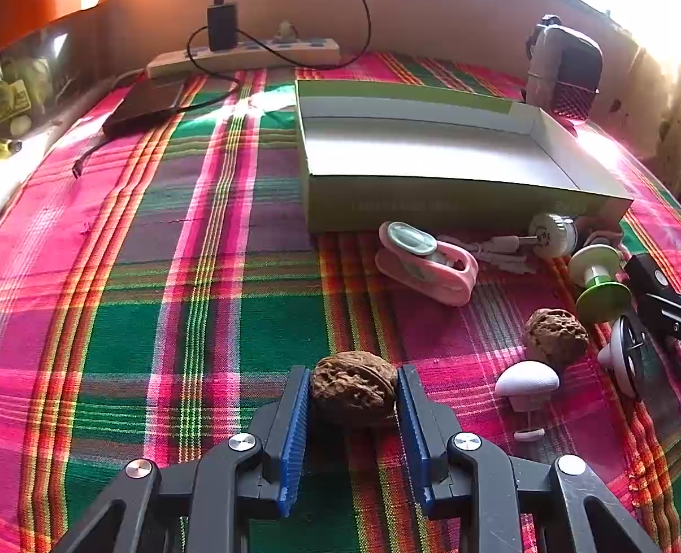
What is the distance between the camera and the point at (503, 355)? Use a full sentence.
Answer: In camera coordinates, the point at (503, 355) has a depth of 141 millimeters.
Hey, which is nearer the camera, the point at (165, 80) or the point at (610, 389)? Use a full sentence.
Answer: Looking at the point at (165, 80) and the point at (610, 389), what sits nearer the lens is the point at (610, 389).
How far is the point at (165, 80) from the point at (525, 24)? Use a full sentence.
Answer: The estimated distance from the point at (525, 24) to the point at (165, 80) is 591 millimeters.
